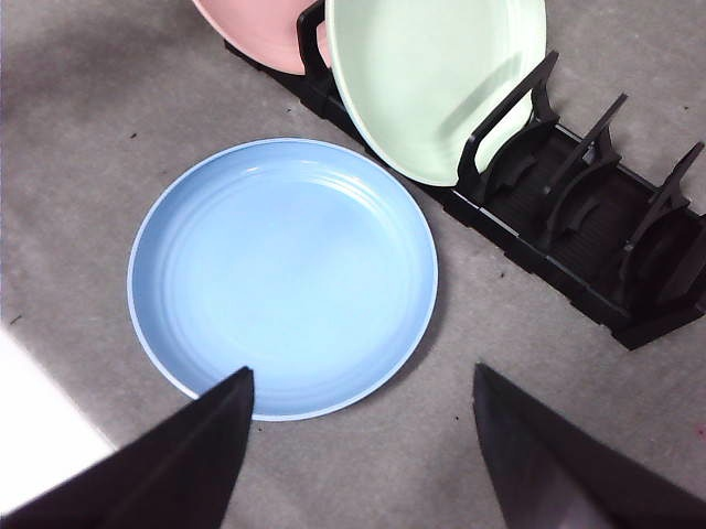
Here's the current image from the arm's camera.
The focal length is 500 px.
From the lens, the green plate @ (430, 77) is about 35.9 cm away.
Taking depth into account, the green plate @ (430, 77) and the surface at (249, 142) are 13.9 cm apart.
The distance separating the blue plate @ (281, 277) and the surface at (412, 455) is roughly 14.4 cm.
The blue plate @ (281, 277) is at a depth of 34.4 cm.
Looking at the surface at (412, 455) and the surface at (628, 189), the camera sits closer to the surface at (412, 455).
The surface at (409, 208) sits 34.9 cm from the camera.
